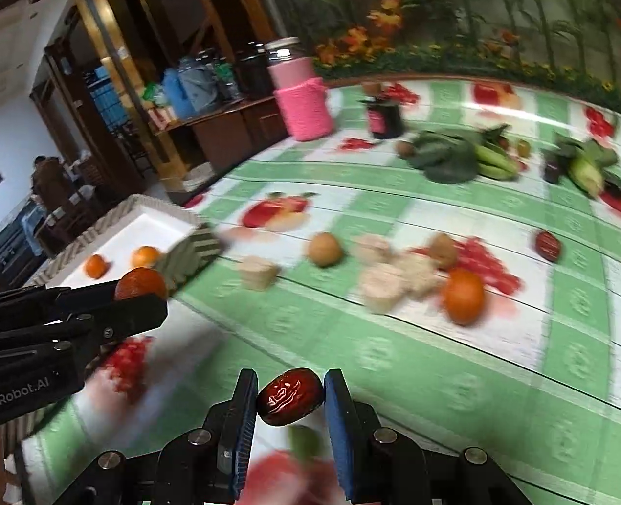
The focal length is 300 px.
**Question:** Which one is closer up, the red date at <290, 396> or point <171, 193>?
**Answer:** The red date at <290, 396>

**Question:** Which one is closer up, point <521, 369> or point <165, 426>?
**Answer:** Point <521, 369>

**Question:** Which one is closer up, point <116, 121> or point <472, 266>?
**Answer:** Point <472, 266>

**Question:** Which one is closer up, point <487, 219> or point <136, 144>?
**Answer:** Point <487, 219>

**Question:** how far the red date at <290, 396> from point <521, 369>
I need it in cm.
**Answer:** Around 13.2 centimetres

